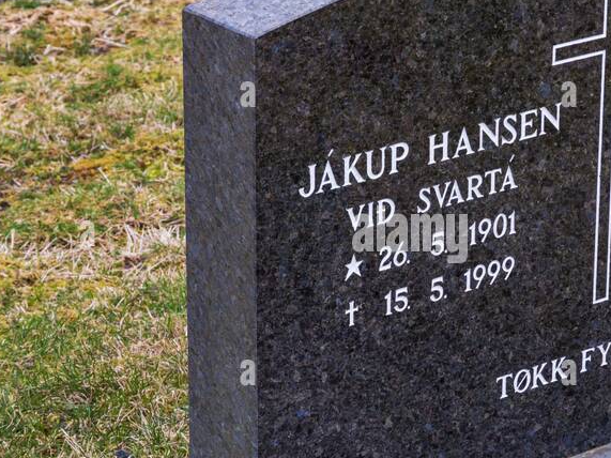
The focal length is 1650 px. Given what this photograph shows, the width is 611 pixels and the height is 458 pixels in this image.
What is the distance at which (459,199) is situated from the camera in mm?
4090

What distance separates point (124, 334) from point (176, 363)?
315 millimetres

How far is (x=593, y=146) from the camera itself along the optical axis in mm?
4322

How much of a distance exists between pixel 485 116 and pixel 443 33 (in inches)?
10.4

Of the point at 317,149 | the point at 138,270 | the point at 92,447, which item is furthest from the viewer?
the point at 138,270

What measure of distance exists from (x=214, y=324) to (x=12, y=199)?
3.25m

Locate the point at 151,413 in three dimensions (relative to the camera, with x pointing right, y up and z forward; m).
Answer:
(-0.48, -0.58, 5.23)

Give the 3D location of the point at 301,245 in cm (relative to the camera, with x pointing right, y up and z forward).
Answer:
(-1, -4, 381)

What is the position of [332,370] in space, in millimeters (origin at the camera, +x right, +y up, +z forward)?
(64, -341, 3971)

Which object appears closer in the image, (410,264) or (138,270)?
(410,264)

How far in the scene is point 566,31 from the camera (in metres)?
4.15

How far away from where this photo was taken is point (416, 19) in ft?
12.7

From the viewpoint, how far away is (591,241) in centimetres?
441

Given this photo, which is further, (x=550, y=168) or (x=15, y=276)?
(x=15, y=276)

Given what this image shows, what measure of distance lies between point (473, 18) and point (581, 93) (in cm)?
45

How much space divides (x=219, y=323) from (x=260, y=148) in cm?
49

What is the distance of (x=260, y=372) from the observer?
384 cm

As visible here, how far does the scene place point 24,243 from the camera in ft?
21.6

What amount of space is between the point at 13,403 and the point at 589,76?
2.17 metres

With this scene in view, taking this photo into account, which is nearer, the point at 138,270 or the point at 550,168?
the point at 550,168

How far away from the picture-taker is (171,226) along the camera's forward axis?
21.8ft

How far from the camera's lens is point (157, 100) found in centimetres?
787

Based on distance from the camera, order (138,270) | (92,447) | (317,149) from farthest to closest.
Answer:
1. (138,270)
2. (92,447)
3. (317,149)
